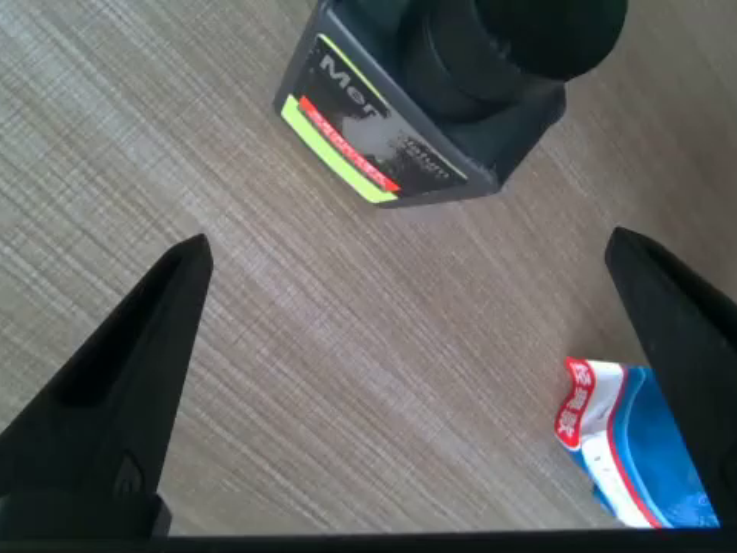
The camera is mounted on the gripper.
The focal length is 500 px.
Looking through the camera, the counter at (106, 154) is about 184 mm away.
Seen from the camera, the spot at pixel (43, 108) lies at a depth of 176 mm.
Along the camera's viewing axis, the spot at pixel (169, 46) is 186 mm out.
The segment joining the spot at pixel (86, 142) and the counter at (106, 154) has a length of 8 mm.
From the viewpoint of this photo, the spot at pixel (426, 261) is 228 mm away.
